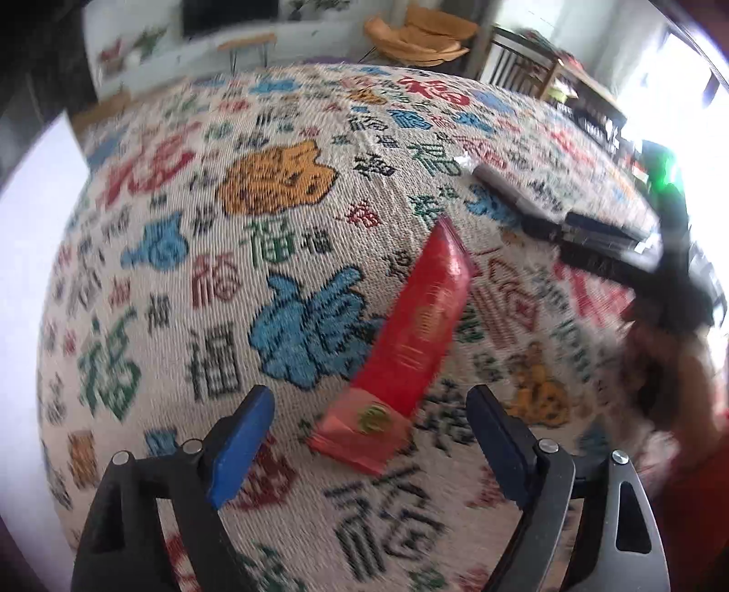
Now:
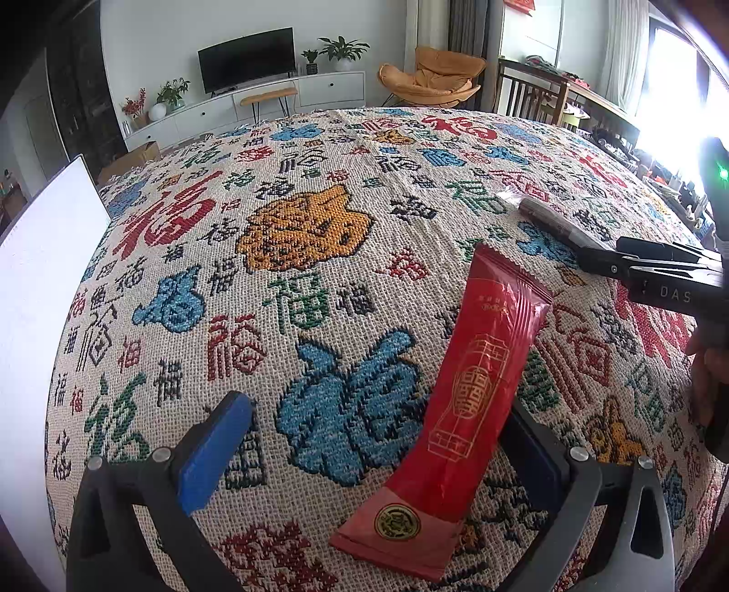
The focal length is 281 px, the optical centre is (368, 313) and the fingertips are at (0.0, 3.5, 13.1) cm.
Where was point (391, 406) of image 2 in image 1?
[341, 326]
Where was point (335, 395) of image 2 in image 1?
[297, 317]
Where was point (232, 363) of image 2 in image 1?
[213, 293]
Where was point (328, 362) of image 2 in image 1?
[292, 291]
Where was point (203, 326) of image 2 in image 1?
[187, 264]
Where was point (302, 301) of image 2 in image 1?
[272, 241]
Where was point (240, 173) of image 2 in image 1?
[218, 125]
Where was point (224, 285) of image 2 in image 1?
[205, 228]
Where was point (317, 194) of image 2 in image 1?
[290, 148]
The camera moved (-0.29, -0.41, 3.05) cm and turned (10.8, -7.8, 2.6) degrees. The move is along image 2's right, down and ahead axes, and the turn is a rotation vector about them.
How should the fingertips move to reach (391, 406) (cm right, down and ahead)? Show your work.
In image 1: (341, 326)
Lens distortion: too large to triangulate
Depth by eye ≈ 11.1 cm
Right of the camera = (x - centre x) × depth / focal length = (391 - 368) × 11.1 / 281 = 0.9 cm
Down from the camera = (y - centre y) × depth / focal length = (406 - 313) × 11.1 / 281 = 3.7 cm
Offset = (right, down, depth) - fingertips = (0.9, 3.7, 11.1) - (0.0, 3.5, 13.1) = (0.9, 0.2, -2.0) cm
Between the fingers? yes
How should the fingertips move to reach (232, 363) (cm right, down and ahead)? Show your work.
In image 1: (213, 293)
Lens distortion: too large to triangulate
Depth by eye ≈ 12.2 cm
Right of the camera ≈ -6.6 cm
Down from the camera ≈ 2.4 cm
Offset = (right, down, depth) - fingertips = (-6.6, 2.4, 12.2) - (0.0, 3.5, 13.1) = (-6.6, -1.1, -0.9) cm
Between the fingers? no
